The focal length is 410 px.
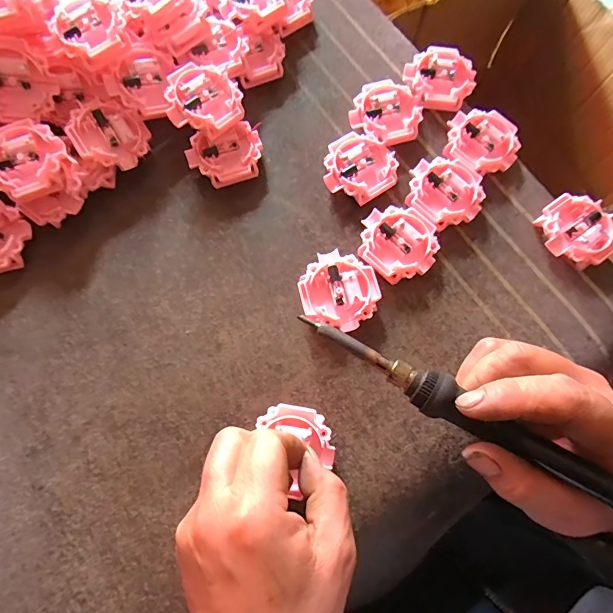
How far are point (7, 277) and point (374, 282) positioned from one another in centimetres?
26.1

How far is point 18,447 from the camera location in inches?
10.26

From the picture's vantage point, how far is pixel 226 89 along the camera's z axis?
0.301 meters

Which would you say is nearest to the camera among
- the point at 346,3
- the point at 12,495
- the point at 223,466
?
the point at 223,466

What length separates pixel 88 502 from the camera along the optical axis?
0.251m

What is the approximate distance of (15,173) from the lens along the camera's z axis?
277 millimetres

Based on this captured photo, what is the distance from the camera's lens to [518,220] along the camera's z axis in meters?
0.307

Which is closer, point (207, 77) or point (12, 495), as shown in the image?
point (12, 495)

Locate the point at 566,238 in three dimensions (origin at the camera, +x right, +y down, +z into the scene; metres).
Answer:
(0.186, -0.049, 0.292)

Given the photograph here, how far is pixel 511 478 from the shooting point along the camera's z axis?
0.613 ft

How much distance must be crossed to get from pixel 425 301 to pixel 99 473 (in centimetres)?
24.1

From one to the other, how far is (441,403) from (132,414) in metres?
0.192

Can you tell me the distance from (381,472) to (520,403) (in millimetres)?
111

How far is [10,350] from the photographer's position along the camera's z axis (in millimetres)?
279

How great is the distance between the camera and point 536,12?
66.4 cm

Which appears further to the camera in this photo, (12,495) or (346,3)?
(346,3)

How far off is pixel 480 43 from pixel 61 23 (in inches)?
30.06

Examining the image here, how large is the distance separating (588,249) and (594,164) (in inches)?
20.76

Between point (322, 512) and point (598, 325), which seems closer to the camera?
point (322, 512)

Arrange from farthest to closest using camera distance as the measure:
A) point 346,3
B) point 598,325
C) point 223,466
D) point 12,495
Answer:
1. point 346,3
2. point 598,325
3. point 12,495
4. point 223,466

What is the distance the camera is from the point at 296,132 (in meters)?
0.326

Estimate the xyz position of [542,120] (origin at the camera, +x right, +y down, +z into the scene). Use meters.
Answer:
(0.423, -0.334, 0.734)

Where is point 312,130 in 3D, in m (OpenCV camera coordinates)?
(0.005, -0.140, 0.325)
